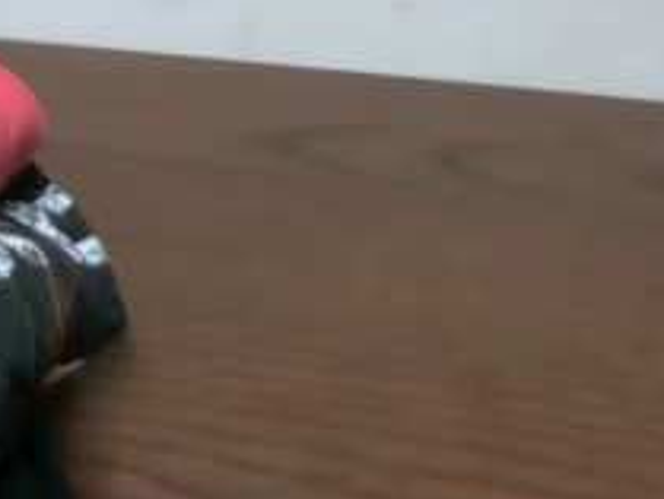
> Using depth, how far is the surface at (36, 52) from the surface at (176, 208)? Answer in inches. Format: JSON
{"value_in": 7.3}
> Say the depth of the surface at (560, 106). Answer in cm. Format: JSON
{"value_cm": 59.4}
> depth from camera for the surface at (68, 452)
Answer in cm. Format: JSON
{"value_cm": 33.5}
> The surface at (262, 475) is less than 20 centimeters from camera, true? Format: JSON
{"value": false}
